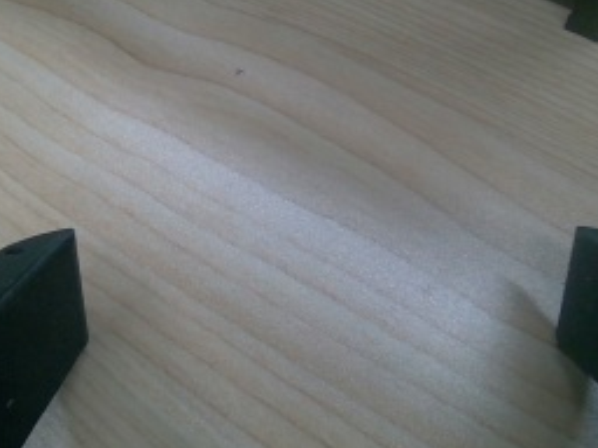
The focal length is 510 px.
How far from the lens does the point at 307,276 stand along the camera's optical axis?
14.4cm

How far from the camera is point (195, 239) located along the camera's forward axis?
0.15m

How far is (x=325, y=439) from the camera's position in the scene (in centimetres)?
12.7

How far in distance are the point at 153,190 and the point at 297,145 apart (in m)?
0.05

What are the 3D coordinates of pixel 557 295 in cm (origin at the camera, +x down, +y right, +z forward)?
(2.0, 7.1, 14.5)

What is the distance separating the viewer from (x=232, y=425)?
0.13 metres

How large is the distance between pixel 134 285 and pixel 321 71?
94 mm

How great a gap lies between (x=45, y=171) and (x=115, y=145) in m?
0.02

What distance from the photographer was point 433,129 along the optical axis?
166 millimetres

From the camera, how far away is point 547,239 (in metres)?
0.15

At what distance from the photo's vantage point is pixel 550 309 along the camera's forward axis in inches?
5.65

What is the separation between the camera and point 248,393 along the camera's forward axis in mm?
131

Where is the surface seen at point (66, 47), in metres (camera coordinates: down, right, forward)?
(-0.063, -0.083, 0.173)

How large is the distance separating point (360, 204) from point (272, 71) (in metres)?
0.06

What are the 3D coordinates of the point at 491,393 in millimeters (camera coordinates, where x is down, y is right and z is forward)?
(43, 49, 134)

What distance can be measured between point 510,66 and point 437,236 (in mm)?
73

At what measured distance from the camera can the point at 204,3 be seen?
185 mm

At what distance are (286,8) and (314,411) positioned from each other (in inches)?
5.49
